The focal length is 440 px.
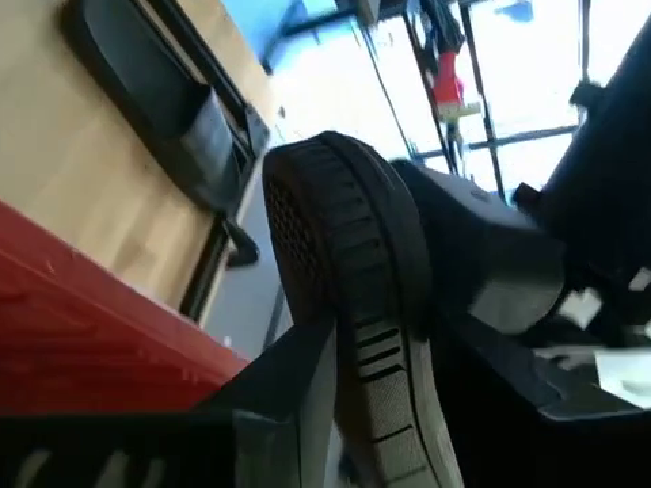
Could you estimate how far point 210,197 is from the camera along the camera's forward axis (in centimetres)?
50.1

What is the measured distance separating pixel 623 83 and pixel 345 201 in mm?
113

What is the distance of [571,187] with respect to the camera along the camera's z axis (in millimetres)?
156

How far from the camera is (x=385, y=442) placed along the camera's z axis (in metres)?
0.11

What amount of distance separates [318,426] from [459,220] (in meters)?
0.08

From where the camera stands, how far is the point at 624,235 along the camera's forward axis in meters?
0.15

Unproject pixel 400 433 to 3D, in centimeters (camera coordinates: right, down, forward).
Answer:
(1.9, 4.8, 11.0)

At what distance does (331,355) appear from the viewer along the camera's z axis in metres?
0.08

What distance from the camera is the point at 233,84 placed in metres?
0.57

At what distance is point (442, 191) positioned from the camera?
0.13 m

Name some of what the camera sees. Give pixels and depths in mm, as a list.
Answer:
- slide (373, 359): 103 mm

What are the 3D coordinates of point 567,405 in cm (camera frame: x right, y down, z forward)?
(3.3, 2.2, 5.7)

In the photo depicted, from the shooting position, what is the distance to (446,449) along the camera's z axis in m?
0.12

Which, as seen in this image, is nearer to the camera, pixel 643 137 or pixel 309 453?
pixel 309 453

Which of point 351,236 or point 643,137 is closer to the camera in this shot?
point 351,236

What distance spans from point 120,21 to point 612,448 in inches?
20.08

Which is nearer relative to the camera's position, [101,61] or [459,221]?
[459,221]

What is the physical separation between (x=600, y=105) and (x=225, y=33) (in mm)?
559
